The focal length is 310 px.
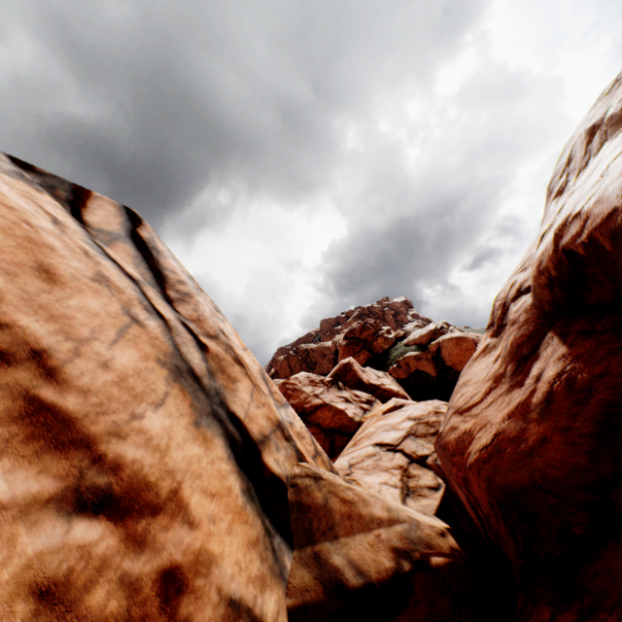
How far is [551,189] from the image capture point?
41.9 ft

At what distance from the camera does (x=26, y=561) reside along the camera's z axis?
2869 mm

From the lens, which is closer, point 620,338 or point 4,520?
point 4,520

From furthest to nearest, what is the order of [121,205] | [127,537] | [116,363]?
[121,205] > [116,363] > [127,537]

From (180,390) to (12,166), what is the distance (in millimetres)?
5809

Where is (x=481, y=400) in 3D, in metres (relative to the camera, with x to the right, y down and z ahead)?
(4.17, 2.20, 7.60)

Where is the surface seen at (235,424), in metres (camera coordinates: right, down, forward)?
(-1.66, 2.50, 6.87)

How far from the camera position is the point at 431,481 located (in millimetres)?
10703

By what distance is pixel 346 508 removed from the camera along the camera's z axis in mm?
6723

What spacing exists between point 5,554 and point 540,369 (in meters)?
7.99

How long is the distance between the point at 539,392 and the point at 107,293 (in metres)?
8.16

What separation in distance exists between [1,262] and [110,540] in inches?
154

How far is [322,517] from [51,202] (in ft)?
29.1

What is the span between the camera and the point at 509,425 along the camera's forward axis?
241 inches

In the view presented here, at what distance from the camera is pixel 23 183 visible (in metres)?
6.27

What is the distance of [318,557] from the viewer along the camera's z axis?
5914 millimetres

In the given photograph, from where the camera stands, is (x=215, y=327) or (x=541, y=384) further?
(x=215, y=327)

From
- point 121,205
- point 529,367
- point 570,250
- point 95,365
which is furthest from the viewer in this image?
point 121,205

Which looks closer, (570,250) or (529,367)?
(570,250)

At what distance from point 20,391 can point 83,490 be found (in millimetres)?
1363

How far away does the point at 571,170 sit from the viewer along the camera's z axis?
11.2 meters

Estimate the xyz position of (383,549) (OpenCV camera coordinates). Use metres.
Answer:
(1.38, 4.56, 5.94)

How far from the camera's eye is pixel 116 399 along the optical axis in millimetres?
4633
